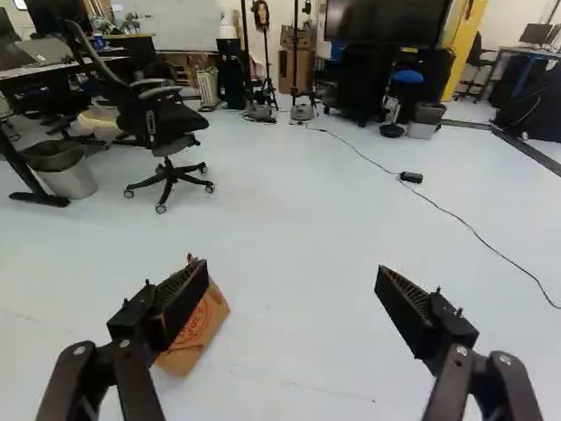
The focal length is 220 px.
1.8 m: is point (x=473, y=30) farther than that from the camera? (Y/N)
Y.
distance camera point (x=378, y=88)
2.8 m.
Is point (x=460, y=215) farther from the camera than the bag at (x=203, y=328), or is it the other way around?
Point (x=460, y=215).
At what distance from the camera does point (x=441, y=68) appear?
2.2 m.
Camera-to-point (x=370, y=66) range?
2.6 m.
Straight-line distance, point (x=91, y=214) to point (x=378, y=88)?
3.3 m.
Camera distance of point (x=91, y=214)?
1.6 m.
